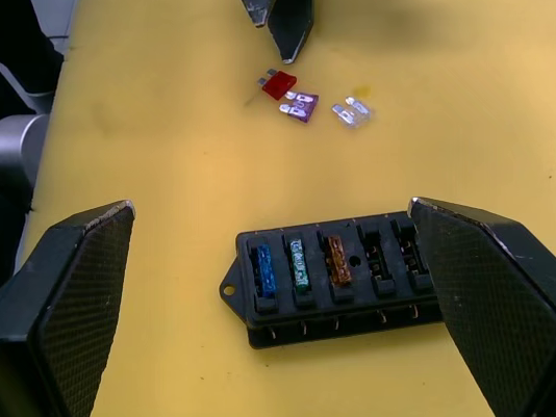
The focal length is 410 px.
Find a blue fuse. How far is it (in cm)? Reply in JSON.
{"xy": [269, 286], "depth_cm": 15.9}
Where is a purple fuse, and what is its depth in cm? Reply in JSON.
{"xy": [301, 106], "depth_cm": 23.2}
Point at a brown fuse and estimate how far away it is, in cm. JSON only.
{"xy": [339, 272], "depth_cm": 16.0}
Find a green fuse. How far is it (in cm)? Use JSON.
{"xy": [301, 274], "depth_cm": 16.0}
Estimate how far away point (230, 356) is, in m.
0.175
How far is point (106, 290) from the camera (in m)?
0.083
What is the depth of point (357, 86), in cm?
24.1
